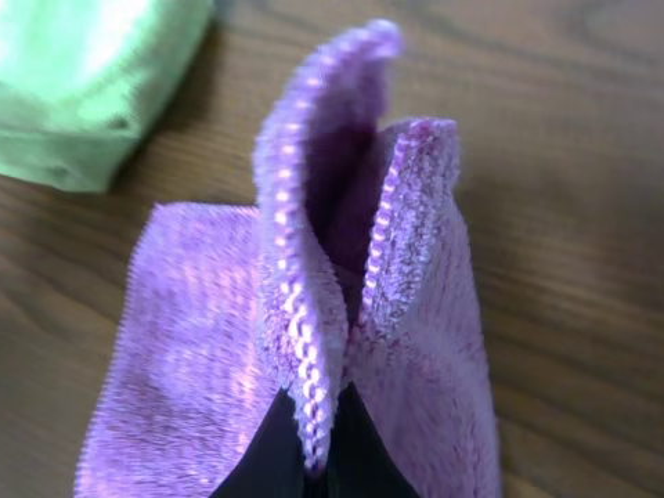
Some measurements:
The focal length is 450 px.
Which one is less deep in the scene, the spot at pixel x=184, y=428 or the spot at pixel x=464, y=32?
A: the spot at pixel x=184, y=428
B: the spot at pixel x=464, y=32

A

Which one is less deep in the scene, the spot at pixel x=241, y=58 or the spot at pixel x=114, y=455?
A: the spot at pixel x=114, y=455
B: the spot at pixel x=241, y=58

A

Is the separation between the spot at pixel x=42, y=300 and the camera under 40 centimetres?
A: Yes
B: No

A

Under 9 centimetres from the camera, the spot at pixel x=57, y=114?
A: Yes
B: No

B

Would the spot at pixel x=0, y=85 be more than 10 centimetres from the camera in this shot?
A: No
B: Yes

B

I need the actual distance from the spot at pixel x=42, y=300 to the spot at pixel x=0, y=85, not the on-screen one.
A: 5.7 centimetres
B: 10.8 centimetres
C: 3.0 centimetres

B

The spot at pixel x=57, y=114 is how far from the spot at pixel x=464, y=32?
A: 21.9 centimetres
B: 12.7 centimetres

A

